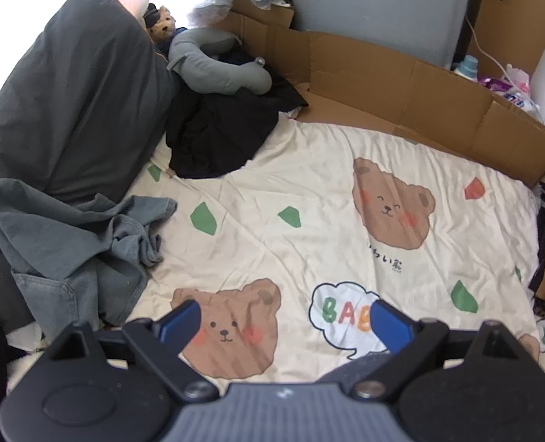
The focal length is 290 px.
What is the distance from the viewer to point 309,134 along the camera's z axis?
2.211 feet

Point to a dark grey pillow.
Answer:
[70, 87]

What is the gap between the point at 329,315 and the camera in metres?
0.48

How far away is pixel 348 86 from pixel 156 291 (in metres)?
0.68

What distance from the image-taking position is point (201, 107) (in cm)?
64.3

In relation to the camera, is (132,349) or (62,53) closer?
(132,349)

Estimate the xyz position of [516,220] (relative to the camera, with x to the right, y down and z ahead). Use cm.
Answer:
(57.4, -1.0, 51.2)

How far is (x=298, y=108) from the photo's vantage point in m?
0.73

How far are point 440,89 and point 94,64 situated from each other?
75.9 centimetres

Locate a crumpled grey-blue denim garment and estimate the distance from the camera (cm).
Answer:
(70, 249), 44.2 cm

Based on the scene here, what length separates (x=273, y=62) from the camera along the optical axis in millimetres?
753

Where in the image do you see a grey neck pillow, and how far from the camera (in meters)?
(220, 72), 0.589 meters

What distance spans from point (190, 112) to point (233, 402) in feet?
2.23

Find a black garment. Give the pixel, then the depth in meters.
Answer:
(216, 134), 0.622 meters

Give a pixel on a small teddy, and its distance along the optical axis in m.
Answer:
[162, 24], 0.582 m

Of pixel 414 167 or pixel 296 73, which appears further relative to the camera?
pixel 296 73

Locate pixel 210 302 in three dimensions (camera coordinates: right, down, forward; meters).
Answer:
(-0.114, 0.147, 0.509)

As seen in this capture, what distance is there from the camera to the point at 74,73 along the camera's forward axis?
1.423 feet

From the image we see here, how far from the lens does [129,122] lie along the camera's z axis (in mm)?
579

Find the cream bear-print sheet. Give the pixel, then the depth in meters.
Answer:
(326, 201), 0.588 meters

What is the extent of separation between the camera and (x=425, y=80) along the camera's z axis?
558 millimetres

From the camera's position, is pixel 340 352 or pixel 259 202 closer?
pixel 340 352

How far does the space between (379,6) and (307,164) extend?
419 millimetres
